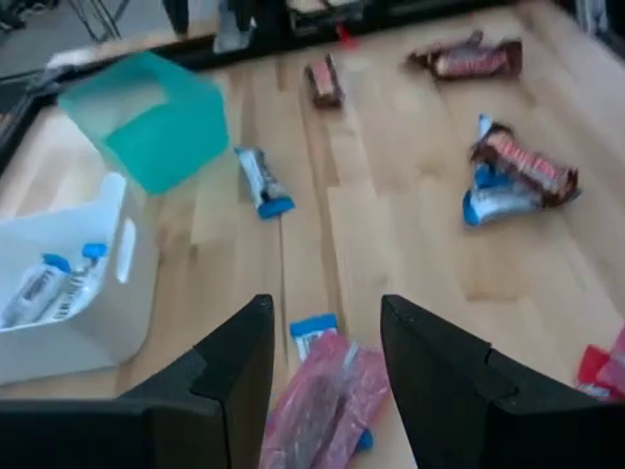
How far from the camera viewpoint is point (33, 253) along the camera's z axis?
0.385 meters

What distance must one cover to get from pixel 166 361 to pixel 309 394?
4.65 inches

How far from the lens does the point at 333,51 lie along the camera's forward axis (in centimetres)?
56.8

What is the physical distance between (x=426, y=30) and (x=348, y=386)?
0.489 m

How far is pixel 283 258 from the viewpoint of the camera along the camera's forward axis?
0.357 meters

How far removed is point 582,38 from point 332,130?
30.7 centimetres

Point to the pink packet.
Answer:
(326,396)

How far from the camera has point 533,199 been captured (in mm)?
333

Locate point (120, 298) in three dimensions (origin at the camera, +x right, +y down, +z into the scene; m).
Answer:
(-0.138, 0.046, 0.295)

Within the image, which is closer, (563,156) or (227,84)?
(563,156)

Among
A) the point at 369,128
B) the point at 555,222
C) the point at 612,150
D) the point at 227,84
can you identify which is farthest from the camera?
the point at 227,84

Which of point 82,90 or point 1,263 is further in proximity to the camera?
point 82,90

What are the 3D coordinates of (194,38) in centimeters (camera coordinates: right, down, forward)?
(-17.8, -29.6, 62.7)

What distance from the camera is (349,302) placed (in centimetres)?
32.0

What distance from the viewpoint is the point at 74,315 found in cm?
25.6

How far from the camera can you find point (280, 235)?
375 millimetres

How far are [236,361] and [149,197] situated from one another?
16.08 inches

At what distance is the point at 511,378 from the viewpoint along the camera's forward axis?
6.5cm
